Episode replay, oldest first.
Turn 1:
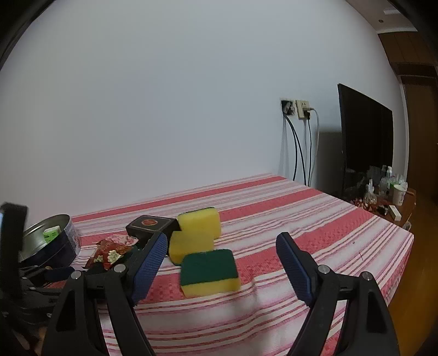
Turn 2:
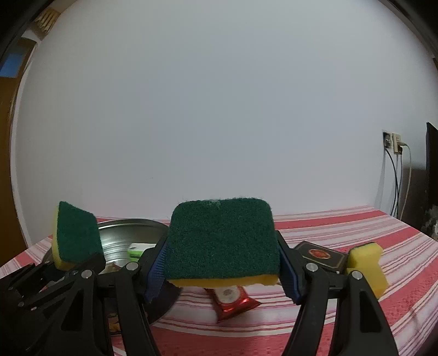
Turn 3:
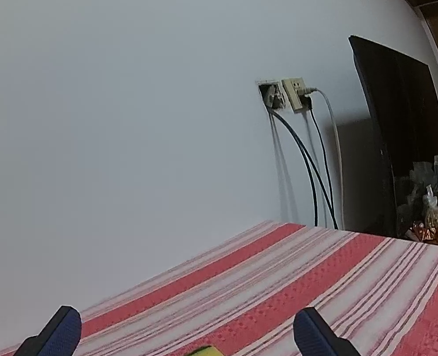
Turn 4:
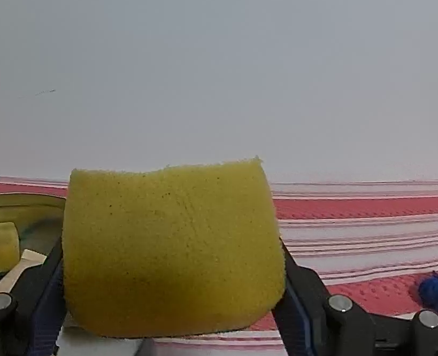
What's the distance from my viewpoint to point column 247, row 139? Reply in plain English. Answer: Relative to the camera, point column 247, row 139 sits at a depth of 45 centimeters.
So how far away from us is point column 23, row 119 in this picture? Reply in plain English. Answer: From the lens, point column 23, row 119 is about 41 centimeters away.
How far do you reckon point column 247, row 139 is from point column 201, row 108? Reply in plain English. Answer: The distance of point column 247, row 139 from point column 201, row 108 is about 8 centimeters.
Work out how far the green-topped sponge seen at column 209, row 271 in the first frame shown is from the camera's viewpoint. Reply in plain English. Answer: The camera is separated from the green-topped sponge seen at column 209, row 271 in the first frame shown by 20 centimeters.
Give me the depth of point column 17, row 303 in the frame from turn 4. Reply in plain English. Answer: Point column 17, row 303 in the frame from turn 4 has a depth from the camera of 7 centimeters.
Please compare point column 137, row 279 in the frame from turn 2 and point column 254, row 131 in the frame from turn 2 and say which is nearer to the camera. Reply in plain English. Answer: Comparing how far point column 137, row 279 in the frame from turn 2 and point column 254, row 131 in the frame from turn 2 are from the camera, the nearer is point column 137, row 279 in the frame from turn 2.
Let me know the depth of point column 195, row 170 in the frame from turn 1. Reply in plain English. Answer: The camera depth at point column 195, row 170 in the frame from turn 1 is 60 centimeters.
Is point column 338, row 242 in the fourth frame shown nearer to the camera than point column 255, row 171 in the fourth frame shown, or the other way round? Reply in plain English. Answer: Looking at point column 255, row 171 in the fourth frame shown and point column 338, row 242 in the fourth frame shown, what sits nearer the lens is point column 255, row 171 in the fourth frame shown.
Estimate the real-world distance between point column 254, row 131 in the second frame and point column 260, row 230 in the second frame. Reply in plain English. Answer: Measured in 3D, the distance from point column 254, row 131 in the second frame to point column 260, row 230 in the second frame is 33 centimeters.
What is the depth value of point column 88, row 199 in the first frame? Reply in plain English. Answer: Point column 88, row 199 in the first frame sits 50 centimeters from the camera.
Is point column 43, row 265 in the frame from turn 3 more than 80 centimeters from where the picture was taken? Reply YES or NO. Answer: NO.
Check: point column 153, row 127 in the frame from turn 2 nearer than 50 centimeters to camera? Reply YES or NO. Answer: YES.
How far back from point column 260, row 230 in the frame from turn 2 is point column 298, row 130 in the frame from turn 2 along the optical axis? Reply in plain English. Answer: Relative to the camera, point column 298, row 130 in the frame from turn 2 is deeper than point column 260, row 230 in the frame from turn 2 by 28 centimeters.
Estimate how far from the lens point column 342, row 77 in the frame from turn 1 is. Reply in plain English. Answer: The distance between the lens and point column 342, row 77 in the frame from turn 1 is 69 centimeters.
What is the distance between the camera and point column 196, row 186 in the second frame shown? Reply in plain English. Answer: From where the picture was taken, point column 196, row 186 in the second frame shown is about 40 centimeters away.
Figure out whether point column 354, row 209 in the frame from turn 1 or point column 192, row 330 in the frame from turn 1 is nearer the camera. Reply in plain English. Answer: Of point column 192, row 330 in the frame from turn 1 and point column 354, row 209 in the frame from turn 1, the camera is closer to point column 192, row 330 in the frame from turn 1.
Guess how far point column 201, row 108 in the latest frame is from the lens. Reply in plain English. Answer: The z-distance from the camera to point column 201, row 108 in the latest frame is 43 centimeters.
